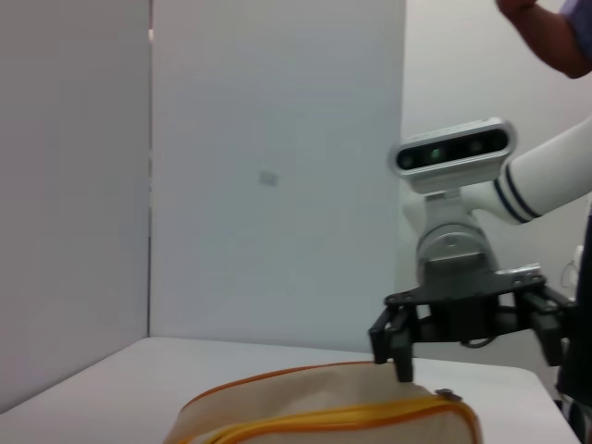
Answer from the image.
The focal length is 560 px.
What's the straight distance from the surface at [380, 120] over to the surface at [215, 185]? 27.8 centimetres
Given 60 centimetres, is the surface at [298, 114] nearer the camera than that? no
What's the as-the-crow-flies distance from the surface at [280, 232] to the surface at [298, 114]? 18.6 centimetres
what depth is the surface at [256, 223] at 89.4 centimetres
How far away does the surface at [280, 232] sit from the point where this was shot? 88.8 centimetres
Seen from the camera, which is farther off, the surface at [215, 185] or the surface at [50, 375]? the surface at [215, 185]
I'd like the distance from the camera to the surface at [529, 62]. 151.4 centimetres
